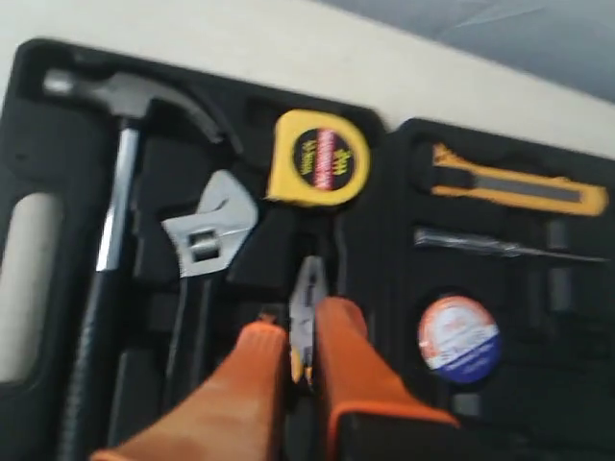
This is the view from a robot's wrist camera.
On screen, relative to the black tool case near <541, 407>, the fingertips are higher.
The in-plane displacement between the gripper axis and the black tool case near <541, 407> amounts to 144 mm right and 141 mm down.
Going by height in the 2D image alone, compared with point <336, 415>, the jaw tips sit higher.
